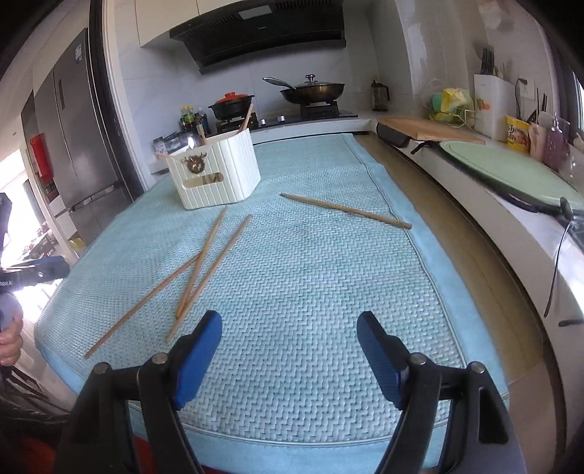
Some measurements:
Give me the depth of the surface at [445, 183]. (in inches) 11.7
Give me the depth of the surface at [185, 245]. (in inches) 12.9
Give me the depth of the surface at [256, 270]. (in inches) 10.2
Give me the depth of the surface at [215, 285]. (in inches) 9.9
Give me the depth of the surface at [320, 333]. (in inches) 7.2
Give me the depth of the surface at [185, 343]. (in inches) 3.1
